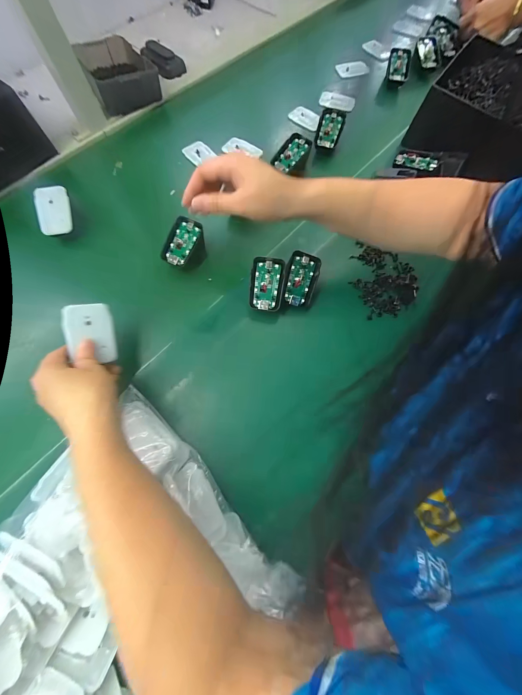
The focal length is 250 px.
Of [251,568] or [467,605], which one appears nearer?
[467,605]

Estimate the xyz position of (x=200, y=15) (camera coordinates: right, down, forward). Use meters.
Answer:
(-0.145, -0.797, 0.605)

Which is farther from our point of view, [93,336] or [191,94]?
[191,94]

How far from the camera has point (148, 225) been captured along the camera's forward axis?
2.396ft

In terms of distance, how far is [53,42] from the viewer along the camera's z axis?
1.203 ft

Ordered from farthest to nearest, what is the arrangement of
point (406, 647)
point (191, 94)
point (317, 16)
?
point (317, 16) > point (191, 94) > point (406, 647)

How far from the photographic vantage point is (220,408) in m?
0.324

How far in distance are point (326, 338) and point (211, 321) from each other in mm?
160

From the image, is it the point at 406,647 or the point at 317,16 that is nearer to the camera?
the point at 406,647

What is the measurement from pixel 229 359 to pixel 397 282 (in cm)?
27.2

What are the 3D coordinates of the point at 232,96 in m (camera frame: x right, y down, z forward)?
(-0.062, -0.557, 0.559)

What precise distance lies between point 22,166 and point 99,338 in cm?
38.1

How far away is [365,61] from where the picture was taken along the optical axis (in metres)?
0.570

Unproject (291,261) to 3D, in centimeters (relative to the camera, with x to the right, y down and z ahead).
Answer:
(4.1, -11.4, 33.4)

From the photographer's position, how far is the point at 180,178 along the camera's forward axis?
0.659m

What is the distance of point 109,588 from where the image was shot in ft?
0.519

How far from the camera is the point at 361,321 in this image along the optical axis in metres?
0.353

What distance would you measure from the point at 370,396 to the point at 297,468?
124mm

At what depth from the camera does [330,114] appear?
445 mm

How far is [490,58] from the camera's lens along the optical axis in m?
0.420

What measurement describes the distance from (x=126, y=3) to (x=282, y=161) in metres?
1.025

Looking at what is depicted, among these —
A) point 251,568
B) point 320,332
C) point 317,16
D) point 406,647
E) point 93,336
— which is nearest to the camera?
point 406,647

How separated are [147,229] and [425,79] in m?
0.761
